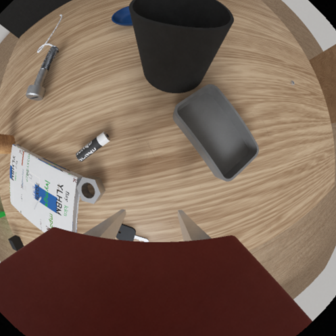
For this image, is the camera closer to the key located at (128, 234) or not, when compared with the battery located at (92, 146)? Format: JSON
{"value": false}
I'm trying to tell which is farther from the camera, the tray located at (216, 131) or the mug located at (177, 45). Format: JSON
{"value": "tray"}
So how far is the tray located at (216, 131) from the bolt located at (41, 76) in centimeters? Format: JSON
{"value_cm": 30.1}
How far do you reckon the nut located at (85, 190) is from the key located at (128, 234) in centimeters? Format: JSON
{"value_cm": 8.5}
Let me know the depth of the surface at (235, 35). (in centimeters) Format: JSON
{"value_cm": 15.2}
Looking at this photo, what's the depth of the bolt located at (41, 76) in centimeters? Format: JSON
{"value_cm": 12.1}
